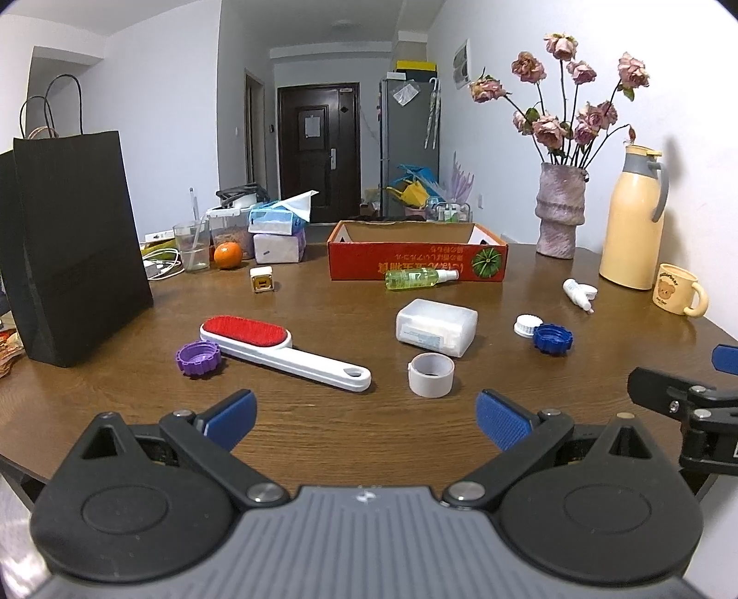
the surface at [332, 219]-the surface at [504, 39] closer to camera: the surface at [504, 39]
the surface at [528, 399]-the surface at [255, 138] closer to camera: the surface at [528, 399]
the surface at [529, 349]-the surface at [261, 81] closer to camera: the surface at [529, 349]
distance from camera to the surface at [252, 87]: 3.5 m
